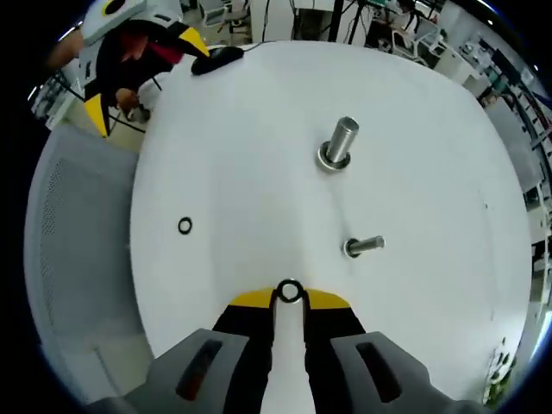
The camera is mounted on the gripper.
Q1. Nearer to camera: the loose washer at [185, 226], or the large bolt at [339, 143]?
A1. the large bolt

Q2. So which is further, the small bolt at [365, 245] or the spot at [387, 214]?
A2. the spot at [387, 214]

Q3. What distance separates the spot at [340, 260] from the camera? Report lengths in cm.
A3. 16.5 cm

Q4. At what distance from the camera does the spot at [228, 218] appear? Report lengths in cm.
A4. 17.5 cm

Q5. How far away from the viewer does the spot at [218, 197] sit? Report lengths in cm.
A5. 18.1 cm

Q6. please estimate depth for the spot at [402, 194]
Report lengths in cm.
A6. 18.5 cm

